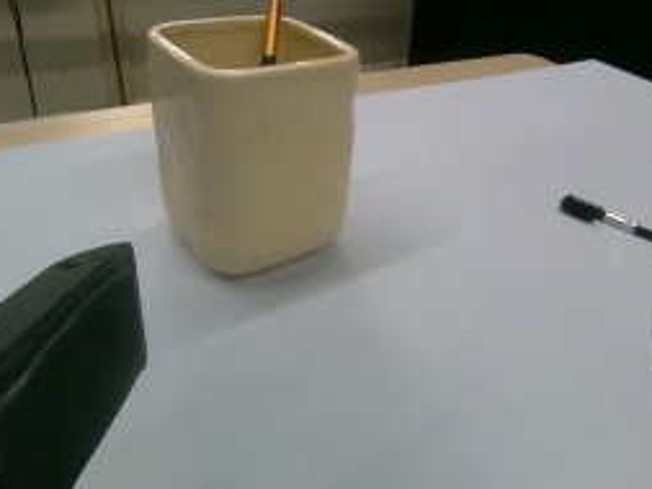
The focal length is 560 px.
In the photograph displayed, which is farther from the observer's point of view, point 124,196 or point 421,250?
point 124,196

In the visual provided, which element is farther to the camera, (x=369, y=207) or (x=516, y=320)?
(x=369, y=207)

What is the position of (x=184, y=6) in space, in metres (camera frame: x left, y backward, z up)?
(0.371, -1.459, 0.626)

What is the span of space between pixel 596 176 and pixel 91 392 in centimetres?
41.5

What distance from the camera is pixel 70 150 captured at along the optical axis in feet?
1.277

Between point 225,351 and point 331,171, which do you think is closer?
point 225,351

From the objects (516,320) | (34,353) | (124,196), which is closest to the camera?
(34,353)

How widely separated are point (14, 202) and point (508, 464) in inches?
11.93

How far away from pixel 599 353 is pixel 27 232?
0.997 feet

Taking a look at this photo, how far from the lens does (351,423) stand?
22.4cm

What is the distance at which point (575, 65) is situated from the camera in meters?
0.631

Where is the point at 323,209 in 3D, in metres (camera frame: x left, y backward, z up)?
(0.001, -0.289, 0.018)

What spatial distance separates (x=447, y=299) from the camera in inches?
11.29

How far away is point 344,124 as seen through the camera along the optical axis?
267mm

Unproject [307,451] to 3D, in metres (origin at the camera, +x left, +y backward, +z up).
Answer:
(0.006, -0.212, -0.078)

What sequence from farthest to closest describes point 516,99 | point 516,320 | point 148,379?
point 516,99 → point 516,320 → point 148,379

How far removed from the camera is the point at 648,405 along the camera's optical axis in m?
0.237

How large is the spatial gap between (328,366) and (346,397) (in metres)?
0.018

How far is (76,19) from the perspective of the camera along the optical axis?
4.348 ft

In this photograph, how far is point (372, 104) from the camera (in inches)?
19.52

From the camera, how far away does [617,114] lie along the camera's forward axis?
514 millimetres

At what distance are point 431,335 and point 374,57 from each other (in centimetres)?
176.8

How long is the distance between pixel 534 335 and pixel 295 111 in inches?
6.13
